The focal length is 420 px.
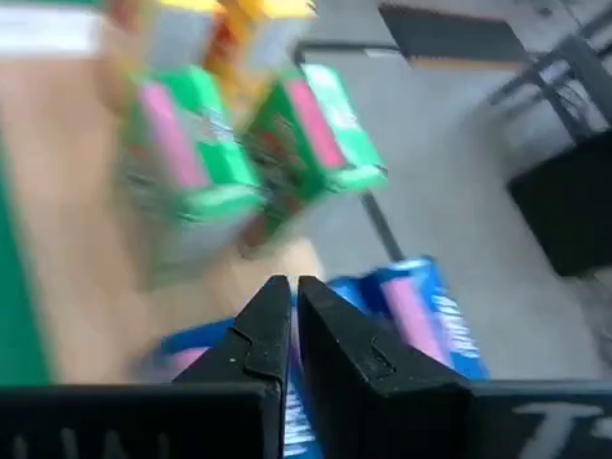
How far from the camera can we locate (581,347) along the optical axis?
2.040m

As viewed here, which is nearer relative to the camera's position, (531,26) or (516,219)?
(516,219)

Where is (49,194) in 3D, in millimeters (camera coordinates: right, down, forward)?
(-165, -23, 256)

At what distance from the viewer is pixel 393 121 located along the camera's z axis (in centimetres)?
207.7

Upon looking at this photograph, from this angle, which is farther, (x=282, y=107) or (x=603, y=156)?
(x=603, y=156)

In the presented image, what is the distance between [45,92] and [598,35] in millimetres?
2772

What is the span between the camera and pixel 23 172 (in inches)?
9.97

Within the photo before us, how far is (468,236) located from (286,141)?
1.901m

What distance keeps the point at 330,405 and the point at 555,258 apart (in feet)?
7.852

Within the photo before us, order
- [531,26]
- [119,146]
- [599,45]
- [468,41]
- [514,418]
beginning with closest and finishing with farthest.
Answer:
[514,418] → [119,146] → [599,45] → [468,41] → [531,26]

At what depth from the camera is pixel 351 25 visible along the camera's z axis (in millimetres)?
2247

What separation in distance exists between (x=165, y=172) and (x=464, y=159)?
2252mm

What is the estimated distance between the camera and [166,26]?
0.224 meters

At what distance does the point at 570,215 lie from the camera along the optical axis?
208.8 cm

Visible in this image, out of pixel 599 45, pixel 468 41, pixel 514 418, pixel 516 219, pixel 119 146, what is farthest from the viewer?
pixel 468 41

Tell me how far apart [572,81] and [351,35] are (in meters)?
1.400

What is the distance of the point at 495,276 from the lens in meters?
1.964

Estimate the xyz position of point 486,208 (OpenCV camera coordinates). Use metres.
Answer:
(0.865, -0.103, 2.139)

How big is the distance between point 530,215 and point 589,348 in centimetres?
66.2

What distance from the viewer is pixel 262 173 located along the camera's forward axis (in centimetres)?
26.0

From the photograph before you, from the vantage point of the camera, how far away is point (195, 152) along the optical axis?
17.6 centimetres

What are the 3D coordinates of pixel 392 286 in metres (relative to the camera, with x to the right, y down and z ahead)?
(0.040, 0.027, 0.205)
